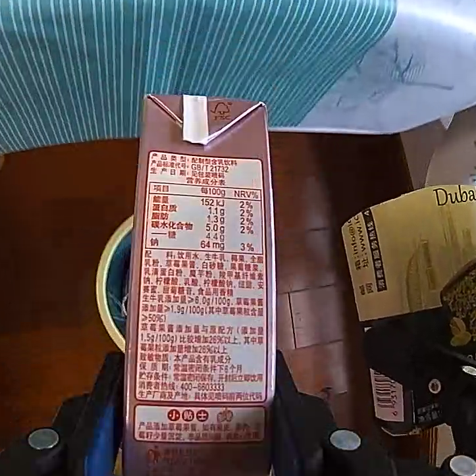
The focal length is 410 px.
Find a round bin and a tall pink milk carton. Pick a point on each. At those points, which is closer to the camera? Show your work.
Round bin: at (113, 277), depth ≈ 55.4 cm
Tall pink milk carton: at (195, 290), depth ≈ 10.0 cm
Depths: 10.0 < 55.4
Closer to the camera: tall pink milk carton
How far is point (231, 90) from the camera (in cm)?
21.8
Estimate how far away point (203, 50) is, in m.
0.173
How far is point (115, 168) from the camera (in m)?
0.766
